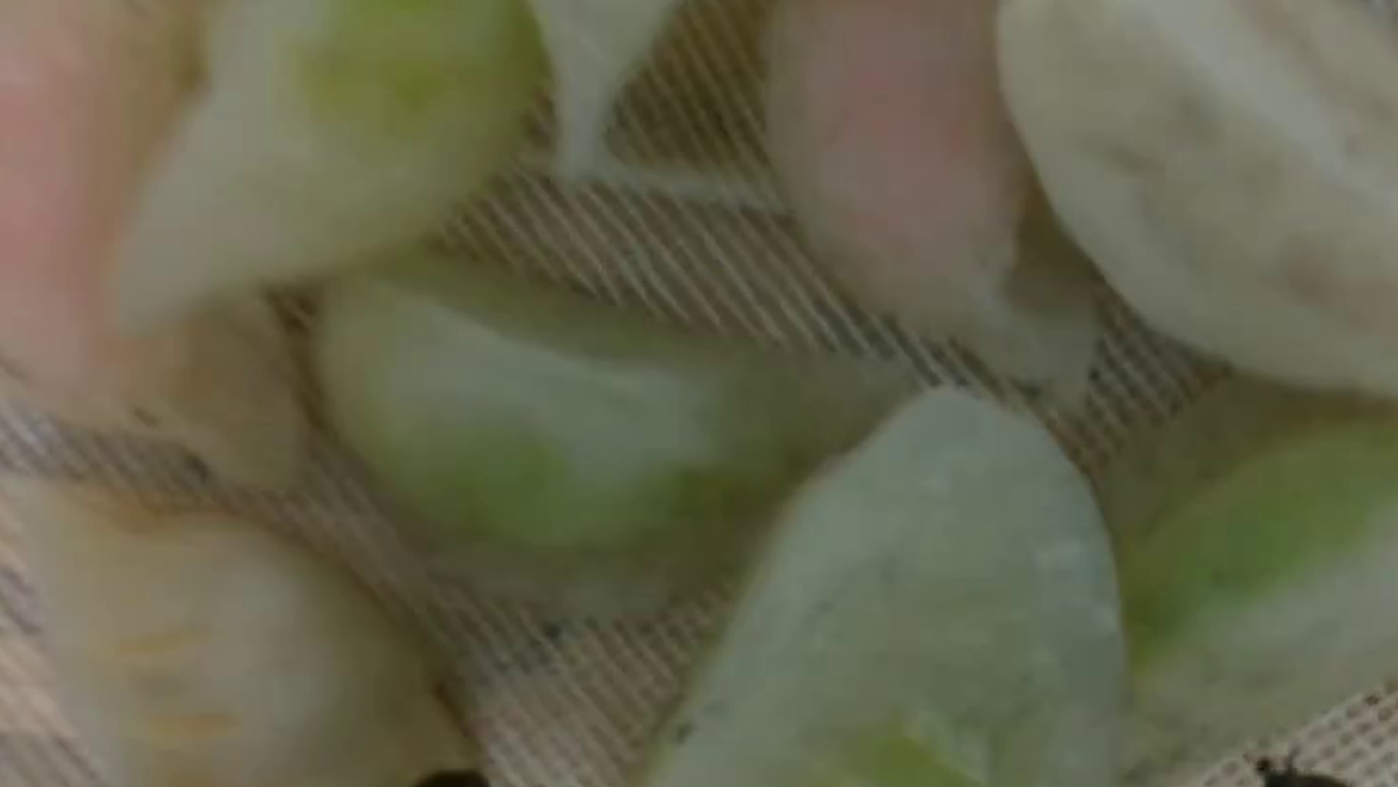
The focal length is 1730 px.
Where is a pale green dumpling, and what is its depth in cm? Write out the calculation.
Position in the image: (352, 129)
Edges: (222, 12), (531, 102)
Size in pixels = sqrt((531 - 222)**2 + (102 - 12)**2) = 322 px
Physical size ~ 1.9 cm
Distance = focal length * physical size / size in pixels = 1730 * 1.9 / 322 = 10.2 cm
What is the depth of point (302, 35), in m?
0.106
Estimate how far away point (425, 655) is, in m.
0.135
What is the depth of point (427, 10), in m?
0.107
